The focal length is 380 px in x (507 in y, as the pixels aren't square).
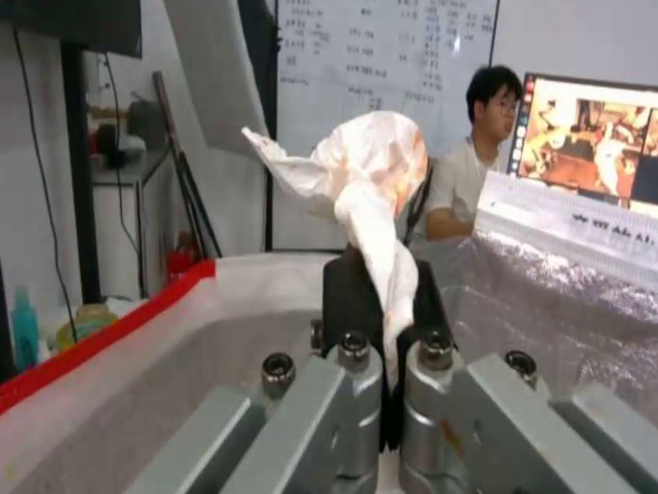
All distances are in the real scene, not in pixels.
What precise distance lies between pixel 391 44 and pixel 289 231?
1.244 m

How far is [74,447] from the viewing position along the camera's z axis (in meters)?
0.152

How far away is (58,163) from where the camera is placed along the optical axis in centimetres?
108.1

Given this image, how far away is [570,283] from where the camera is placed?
0.726 feet

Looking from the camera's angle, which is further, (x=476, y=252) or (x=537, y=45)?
(x=537, y=45)

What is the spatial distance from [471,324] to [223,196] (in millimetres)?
2648

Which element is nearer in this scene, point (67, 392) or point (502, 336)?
point (67, 392)

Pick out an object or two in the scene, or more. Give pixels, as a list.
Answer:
- crumpled white tissue [367,181]

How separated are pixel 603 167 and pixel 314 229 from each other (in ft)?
6.691

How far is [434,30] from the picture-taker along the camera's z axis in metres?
2.664

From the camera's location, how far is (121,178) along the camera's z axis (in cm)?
160.6

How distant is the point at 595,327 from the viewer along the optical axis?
214 millimetres

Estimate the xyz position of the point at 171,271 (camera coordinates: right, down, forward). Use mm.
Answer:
(-1006, 118, 2449)

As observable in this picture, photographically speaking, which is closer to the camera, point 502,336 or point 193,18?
point 502,336

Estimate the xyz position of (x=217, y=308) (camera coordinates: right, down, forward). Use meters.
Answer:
(-0.063, 0.026, 0.218)

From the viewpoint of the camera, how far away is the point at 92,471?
0.155m

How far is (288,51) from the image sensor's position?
2530mm

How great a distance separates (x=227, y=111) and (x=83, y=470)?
1578 mm
